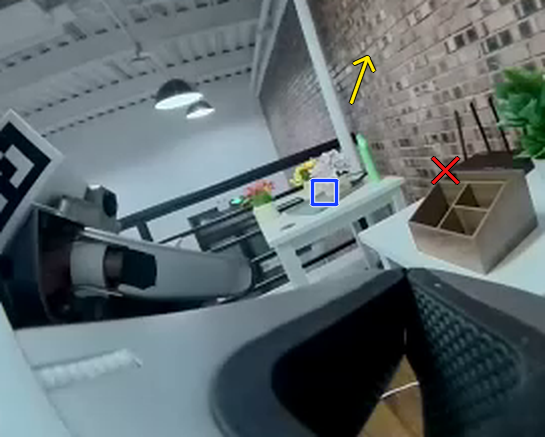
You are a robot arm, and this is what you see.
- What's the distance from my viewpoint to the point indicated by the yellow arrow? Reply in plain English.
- Looks like 4.8 ft.
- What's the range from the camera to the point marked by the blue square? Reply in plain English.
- 4.6 ft.
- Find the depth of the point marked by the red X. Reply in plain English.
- Estimated at 4.0 ft.
